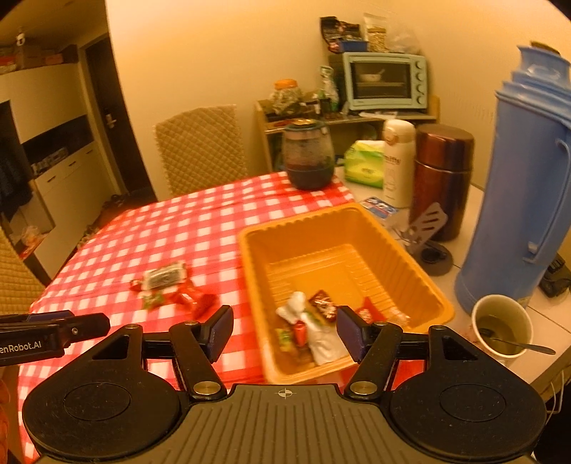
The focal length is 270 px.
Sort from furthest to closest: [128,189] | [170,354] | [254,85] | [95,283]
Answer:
[128,189], [254,85], [95,283], [170,354]

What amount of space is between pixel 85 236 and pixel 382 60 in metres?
2.768

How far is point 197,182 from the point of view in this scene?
1261 mm

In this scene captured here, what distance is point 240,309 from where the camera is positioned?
0.379 m

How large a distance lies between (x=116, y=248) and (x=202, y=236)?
0.817ft

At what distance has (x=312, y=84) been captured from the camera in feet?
4.099

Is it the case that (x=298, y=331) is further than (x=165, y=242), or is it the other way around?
(x=165, y=242)

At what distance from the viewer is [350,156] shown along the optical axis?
0.630 meters

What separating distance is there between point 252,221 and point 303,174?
0.551 ft

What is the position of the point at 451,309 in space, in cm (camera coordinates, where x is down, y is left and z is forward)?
(6.8, -17.8, 24.1)

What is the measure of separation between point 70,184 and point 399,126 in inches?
109.83

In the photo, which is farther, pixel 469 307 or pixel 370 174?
pixel 370 174

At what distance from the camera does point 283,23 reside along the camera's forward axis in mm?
1043

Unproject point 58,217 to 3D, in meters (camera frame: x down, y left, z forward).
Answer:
(-0.256, 2.046, 1.741)

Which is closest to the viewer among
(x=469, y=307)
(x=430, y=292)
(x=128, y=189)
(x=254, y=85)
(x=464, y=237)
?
(x=430, y=292)

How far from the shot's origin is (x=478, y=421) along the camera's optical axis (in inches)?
1.44

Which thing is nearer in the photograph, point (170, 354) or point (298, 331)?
point (170, 354)

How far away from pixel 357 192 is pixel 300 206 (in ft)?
0.475

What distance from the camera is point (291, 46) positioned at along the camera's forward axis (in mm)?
1122

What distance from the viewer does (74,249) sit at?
6.328ft

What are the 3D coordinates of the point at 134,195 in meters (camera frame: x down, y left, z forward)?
(-0.633, 1.865, 2.873)

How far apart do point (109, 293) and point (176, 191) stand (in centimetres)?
92.6

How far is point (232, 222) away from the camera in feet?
1.878
